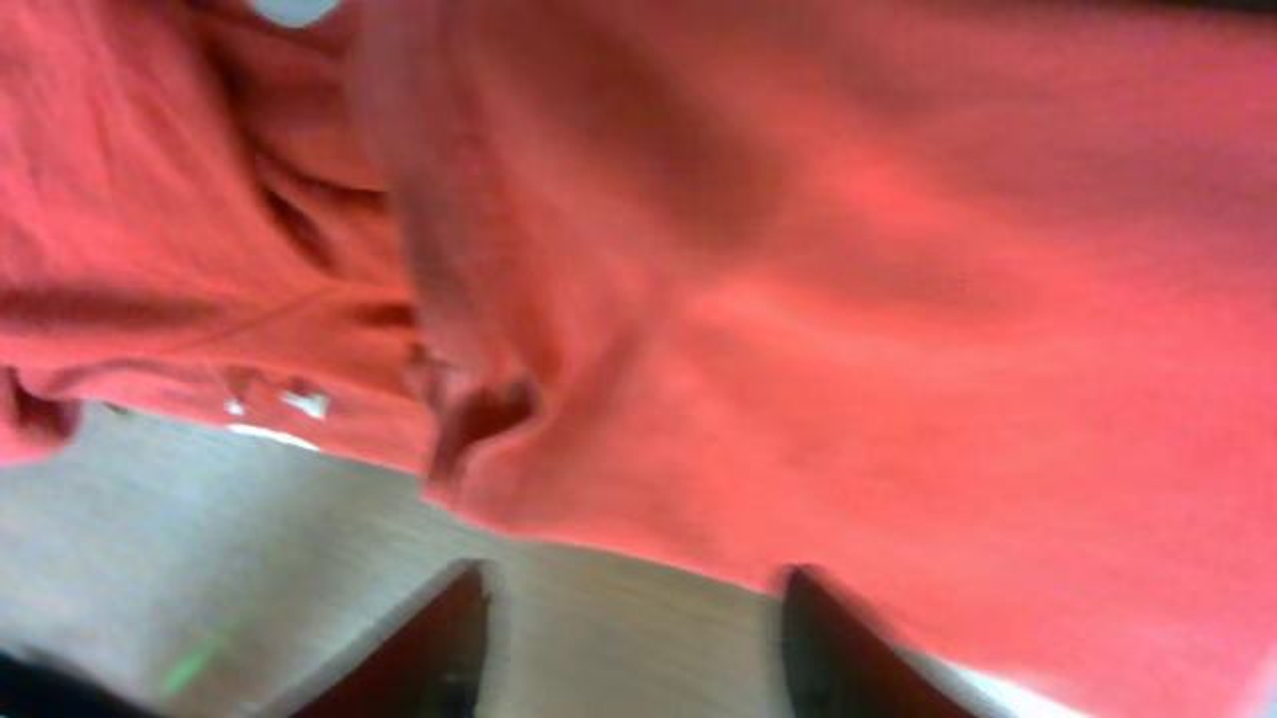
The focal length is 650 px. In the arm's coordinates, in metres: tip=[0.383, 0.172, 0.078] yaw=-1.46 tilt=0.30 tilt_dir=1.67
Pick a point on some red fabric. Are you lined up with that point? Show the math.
Red fabric: at (841, 256)
Going straight down, the gripper lands at: (734, 358)
Gap right in the image ≈ 0.024 m
Gap up in the image ≈ 0.031 m
Image right, in the arm's axes = (cos(yaw), sin(yaw)) = (cos(-1.46), sin(-1.46)) = (0.111, -0.994)
Image up, in the arm's axes = (-sin(yaw), cos(yaw)) = (0.994, 0.111)
Move = gap right × image right + gap up × image up = 0.024 × (0.111, -0.994) + 0.031 × (0.994, 0.111) = (0.033, -0.020) m
New position = tip + move = (0.383, 0.172) + (0.033, -0.020) = (0.416, 0.152) m
Length of the move = √(0.033² + (-0.020)²) = 0.039 m
Lined up (within 0.02 m)? 0.039 ≥ 0.02, so no
